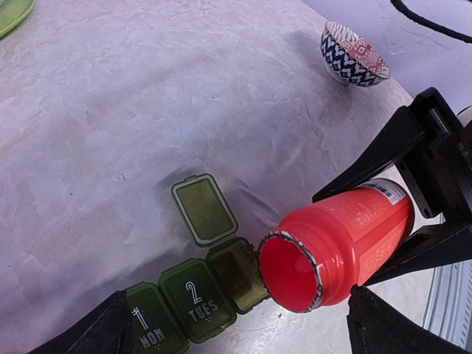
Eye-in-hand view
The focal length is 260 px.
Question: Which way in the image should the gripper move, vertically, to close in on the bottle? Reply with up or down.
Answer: up

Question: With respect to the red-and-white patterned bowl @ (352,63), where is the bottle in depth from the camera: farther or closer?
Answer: closer

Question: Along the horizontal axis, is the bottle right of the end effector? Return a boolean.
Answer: True

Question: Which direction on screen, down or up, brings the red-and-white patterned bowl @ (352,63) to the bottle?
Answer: down

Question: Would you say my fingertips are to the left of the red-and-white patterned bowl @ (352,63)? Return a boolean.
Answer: True

